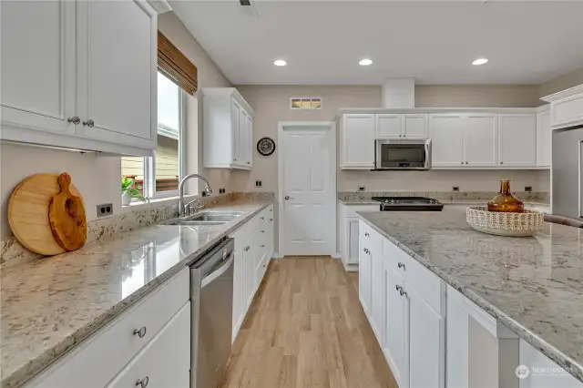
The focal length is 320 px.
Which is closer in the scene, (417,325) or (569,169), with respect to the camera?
(417,325)

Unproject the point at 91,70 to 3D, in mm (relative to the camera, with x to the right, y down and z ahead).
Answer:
(-774, -478, 1228)

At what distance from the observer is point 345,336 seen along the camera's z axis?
96.5 inches

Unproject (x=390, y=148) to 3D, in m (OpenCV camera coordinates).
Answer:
(1.38, -0.63, 4.42)

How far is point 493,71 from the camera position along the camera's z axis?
418 centimetres

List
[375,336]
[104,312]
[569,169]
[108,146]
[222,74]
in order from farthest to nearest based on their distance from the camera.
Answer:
[222,74] → [569,169] → [375,336] → [108,146] → [104,312]

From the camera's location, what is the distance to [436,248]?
52.9 inches

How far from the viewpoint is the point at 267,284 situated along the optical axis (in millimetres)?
3660

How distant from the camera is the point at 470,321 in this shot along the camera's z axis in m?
0.94

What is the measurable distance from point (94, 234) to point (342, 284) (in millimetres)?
2706

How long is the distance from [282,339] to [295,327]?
21 cm

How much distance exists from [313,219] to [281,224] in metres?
0.52

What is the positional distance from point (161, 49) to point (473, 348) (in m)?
2.60

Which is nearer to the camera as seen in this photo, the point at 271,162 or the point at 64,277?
the point at 64,277

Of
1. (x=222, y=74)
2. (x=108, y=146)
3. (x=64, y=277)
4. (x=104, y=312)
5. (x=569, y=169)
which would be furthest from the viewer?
(x=222, y=74)

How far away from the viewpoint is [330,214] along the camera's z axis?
4949 millimetres

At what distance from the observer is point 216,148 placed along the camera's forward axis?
347 cm

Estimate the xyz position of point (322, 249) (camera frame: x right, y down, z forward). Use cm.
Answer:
(49, 87, 499)

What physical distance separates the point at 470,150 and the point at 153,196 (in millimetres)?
4150

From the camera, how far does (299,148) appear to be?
16.2ft

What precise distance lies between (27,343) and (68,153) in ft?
3.78

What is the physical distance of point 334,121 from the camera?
191 inches

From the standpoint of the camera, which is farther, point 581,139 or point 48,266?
point 581,139
